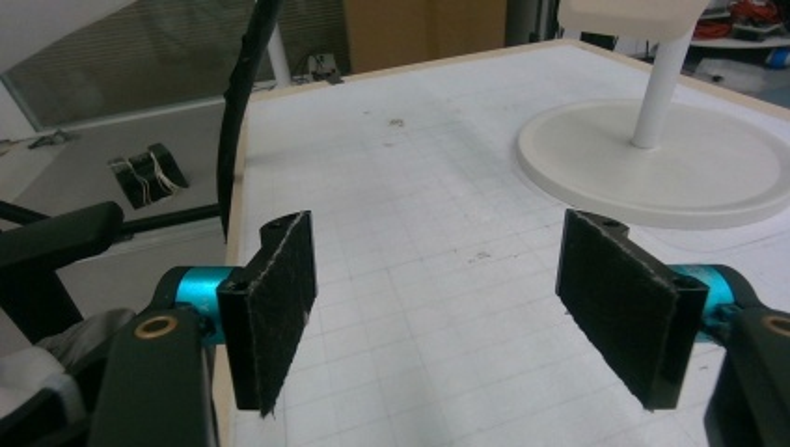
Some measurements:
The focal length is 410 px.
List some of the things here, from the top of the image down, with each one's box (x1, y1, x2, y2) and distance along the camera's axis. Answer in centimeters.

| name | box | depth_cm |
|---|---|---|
| brown cardboard box | [345, 0, 507, 73] | 164.9 |
| white round stand | [518, 101, 790, 229] | 30.6 |
| black office chair | [0, 203, 123, 343] | 35.7 |

